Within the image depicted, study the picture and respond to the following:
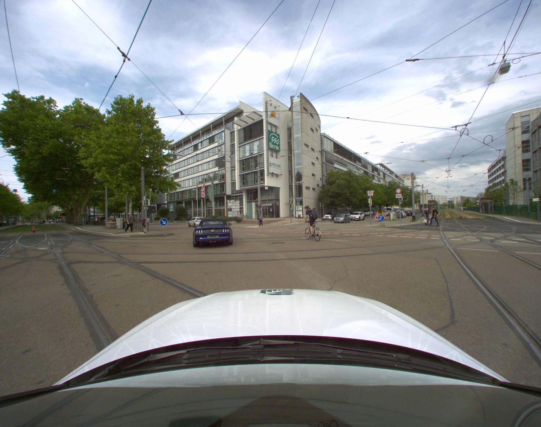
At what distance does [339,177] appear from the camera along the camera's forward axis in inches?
1594

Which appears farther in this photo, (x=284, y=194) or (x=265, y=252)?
(x=284, y=194)

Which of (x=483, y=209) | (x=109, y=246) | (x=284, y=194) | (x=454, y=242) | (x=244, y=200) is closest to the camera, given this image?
(x=454, y=242)

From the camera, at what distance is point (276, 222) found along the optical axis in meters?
34.3

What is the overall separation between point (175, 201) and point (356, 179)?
55.8 meters

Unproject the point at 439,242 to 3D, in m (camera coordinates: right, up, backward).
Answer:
(7.59, -1.36, -9.28)

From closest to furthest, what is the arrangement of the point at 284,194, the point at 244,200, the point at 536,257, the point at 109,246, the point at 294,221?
1. the point at 536,257
2. the point at 109,246
3. the point at 294,221
4. the point at 284,194
5. the point at 244,200

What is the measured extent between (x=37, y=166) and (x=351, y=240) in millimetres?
41907

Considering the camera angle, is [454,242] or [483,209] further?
[483,209]

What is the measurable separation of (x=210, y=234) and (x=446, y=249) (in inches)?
367

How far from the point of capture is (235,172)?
45.4 m

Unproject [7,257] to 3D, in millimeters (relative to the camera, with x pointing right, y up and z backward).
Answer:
(-11360, -1905, -8611)

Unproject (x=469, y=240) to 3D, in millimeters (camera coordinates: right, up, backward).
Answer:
(9250, -1326, -9598)

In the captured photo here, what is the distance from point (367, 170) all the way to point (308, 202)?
158ft

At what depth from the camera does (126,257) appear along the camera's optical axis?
774 cm

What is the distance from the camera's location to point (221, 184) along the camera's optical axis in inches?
2100

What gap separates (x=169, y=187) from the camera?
81.0 ft

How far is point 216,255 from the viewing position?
25.5ft

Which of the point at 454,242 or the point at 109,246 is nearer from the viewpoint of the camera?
the point at 454,242

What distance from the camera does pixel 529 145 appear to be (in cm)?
5161

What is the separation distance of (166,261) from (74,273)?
7.48 feet

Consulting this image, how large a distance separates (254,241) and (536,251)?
1085 cm

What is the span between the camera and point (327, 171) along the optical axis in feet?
167
